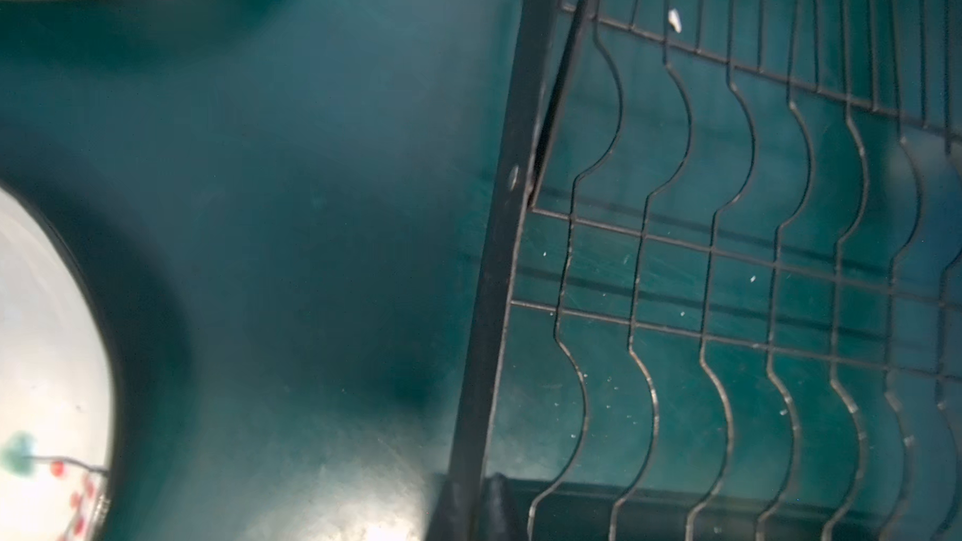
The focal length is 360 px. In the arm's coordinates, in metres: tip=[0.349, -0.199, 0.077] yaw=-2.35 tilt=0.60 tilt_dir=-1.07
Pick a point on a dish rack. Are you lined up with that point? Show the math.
Dish rack: pixel (821, 121)
Where the gripper would land, going straight down: (440, 429)
Offset right in the picture ≈ 0.200 m
Offset up in the picture ≈ 0.142 m
Picture right, in the arm's axes = (cos(yaw), sin(yaw)) = (cos(-2.35), sin(-2.35)) = (-0.703, -0.711)
Picture up, in the arm's axes = (-sin(yaw), cos(yaw)) = (0.711, -0.703)
Move = offset right × picture right + offset up × picture up = 0.200 × (-0.703, -0.711) + 0.142 × (0.711, -0.703) = (-0.040, -0.242) m
Target = tip + move = (0.349, -0.199) + (-0.040, -0.242) = (0.309, -0.441) m
Distance to move = √((-0.040)² + (-0.242)²) = 0.245 m
Lined up (within 0.02 m)? 0.245 ≥ 0.02, so no
